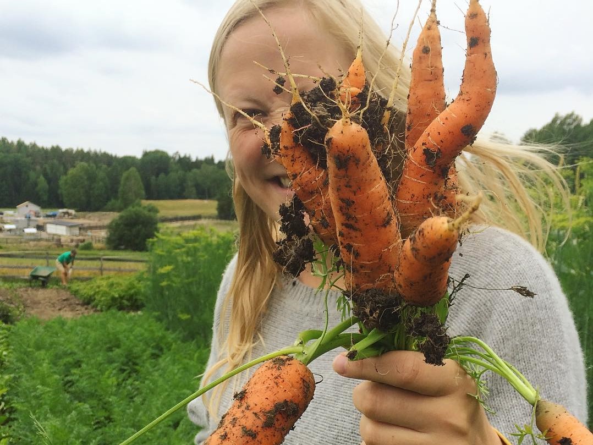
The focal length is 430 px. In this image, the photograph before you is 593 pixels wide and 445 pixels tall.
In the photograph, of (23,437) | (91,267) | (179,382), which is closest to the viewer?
(23,437)

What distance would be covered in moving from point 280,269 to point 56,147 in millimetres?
21661

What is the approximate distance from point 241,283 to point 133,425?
251cm

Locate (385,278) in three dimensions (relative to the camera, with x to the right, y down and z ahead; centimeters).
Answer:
(18, 11, 87)

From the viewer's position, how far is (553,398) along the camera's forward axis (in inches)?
45.9

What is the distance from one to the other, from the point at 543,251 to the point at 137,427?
3.37 metres

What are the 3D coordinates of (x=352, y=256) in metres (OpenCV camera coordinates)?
(0.11, 0.07, 0.86)

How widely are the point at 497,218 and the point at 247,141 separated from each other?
0.97m

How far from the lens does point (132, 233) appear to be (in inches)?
786

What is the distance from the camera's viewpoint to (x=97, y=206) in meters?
21.5

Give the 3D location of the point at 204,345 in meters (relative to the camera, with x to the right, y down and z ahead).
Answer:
(-1.30, 1.75, 6.08)

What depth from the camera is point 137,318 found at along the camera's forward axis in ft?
25.2

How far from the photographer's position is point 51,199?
19109 mm

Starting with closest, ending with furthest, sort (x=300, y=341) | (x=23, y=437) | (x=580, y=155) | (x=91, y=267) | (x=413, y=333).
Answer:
(x=413, y=333) → (x=300, y=341) → (x=23, y=437) → (x=580, y=155) → (x=91, y=267)

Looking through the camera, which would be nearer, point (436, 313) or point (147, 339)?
point (436, 313)

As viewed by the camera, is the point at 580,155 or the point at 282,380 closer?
the point at 282,380

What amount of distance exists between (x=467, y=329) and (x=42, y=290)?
1604 centimetres

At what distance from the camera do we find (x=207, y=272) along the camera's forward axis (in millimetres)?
6203

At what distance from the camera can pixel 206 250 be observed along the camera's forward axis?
6.95m

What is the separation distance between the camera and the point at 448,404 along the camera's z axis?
0.83 metres

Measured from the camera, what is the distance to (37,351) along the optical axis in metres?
5.92

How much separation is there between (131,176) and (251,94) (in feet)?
74.8
